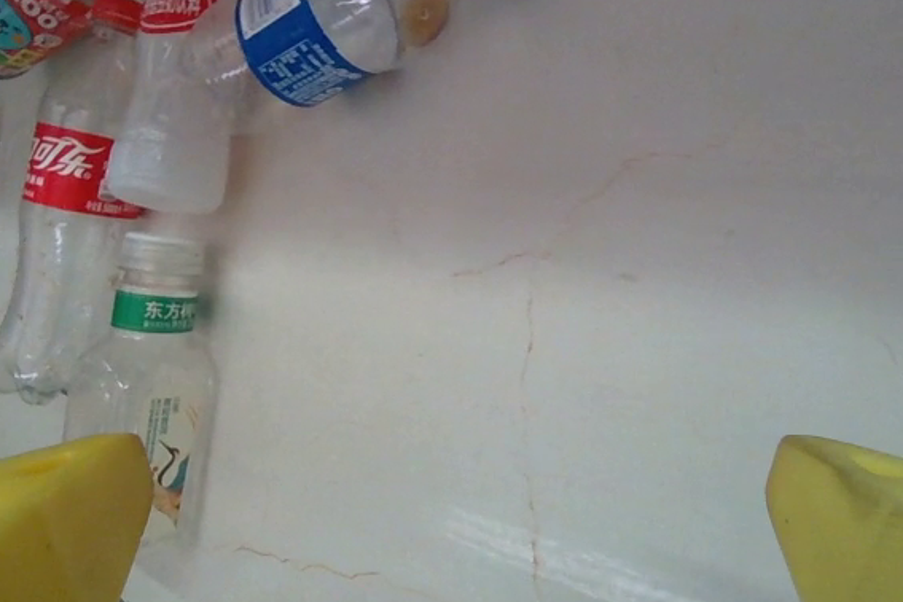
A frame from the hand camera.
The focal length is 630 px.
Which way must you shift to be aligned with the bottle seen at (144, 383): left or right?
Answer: Left, judging by the image.
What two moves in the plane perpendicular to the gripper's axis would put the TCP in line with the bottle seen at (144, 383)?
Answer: It's 15.2 centimeters to the left and 12.4 centimeters down in the gripper's frame.
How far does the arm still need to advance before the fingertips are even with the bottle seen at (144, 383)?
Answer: 17.0 centimeters from the fingertips.
